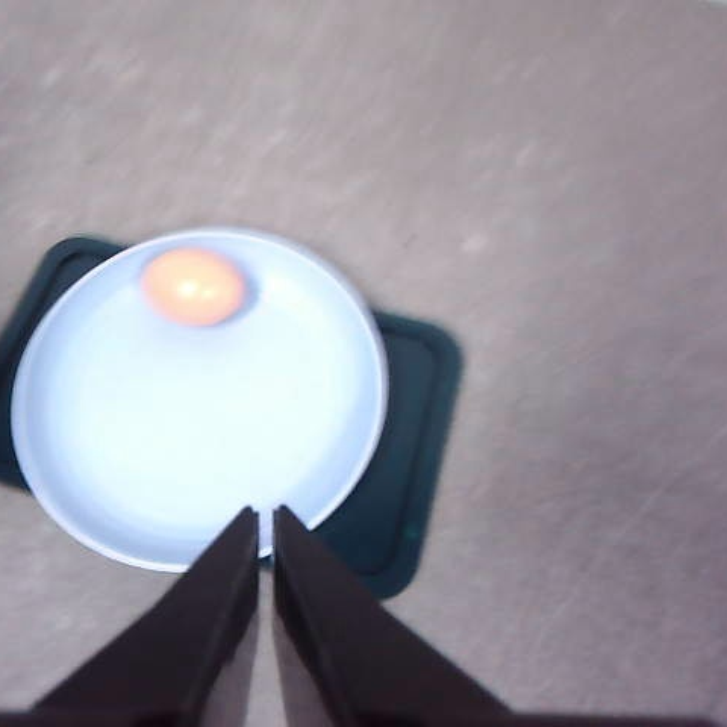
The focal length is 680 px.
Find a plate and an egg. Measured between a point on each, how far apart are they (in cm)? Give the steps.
Plate: at (156, 424), depth ≈ 38.5 cm
Egg: at (194, 287), depth ≈ 38.0 cm
Gap across the image ≈ 8.0 cm
Depth gap = 38.5 - 38.0 = 0.5 cm
Distance = sqrt(gap across the image^2 + depth gap^2) = sqrt(8.0^2 + 0.5^2) = 8.0 cm
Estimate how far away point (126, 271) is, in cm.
41.1
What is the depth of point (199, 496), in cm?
36.8
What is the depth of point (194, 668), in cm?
7.2
